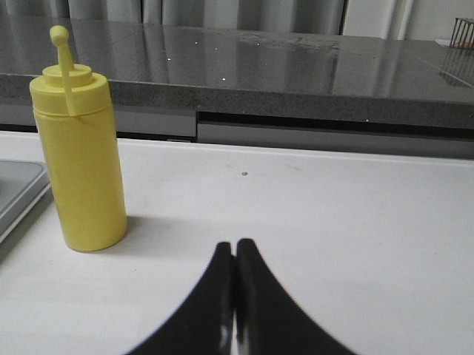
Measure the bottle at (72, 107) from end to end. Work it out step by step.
Real size ≈ 20.3 cm
Edge pixels: (57, 26), (98, 249)
Size in the image = sqrt((98 - 57)^2 + (249 - 26)^2) = 227 px
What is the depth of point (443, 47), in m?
0.960
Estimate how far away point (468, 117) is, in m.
0.539
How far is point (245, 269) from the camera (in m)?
0.093
